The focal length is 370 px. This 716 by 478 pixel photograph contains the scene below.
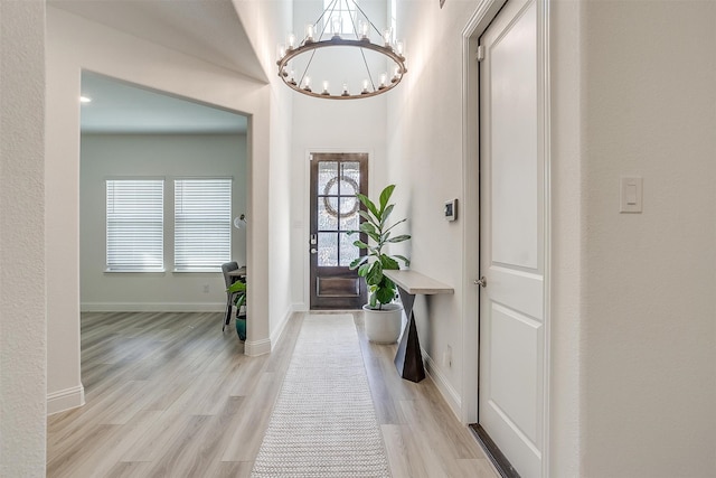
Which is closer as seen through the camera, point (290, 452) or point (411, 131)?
point (290, 452)

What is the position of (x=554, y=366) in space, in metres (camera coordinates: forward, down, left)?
(1.35, 0.46, -0.71)

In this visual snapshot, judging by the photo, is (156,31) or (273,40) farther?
(273,40)

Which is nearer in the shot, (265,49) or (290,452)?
(290,452)

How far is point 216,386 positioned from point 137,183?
4002mm

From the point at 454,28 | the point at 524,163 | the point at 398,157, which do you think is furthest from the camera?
the point at 398,157

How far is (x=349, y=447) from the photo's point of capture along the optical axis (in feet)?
6.44

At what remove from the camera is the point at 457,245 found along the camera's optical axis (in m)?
2.32

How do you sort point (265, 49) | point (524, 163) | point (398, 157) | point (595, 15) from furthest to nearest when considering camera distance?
point (398, 157) > point (265, 49) > point (524, 163) > point (595, 15)

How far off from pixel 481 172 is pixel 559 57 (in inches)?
34.3

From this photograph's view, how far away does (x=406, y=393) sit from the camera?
8.67 ft

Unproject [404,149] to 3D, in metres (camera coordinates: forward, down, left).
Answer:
(4.12, -0.99, -0.51)

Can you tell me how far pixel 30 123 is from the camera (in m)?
0.81

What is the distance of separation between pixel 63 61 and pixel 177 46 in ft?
2.46

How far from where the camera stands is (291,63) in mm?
4891

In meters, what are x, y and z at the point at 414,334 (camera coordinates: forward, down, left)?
(2.96, 0.75, -0.45)

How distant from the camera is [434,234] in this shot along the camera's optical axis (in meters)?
2.89

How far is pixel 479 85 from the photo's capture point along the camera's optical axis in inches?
85.2

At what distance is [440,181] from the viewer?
2719 mm

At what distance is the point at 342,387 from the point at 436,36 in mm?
2713

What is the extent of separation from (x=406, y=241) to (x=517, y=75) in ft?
8.31

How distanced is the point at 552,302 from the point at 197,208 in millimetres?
5209

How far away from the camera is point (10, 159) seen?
2.52 ft
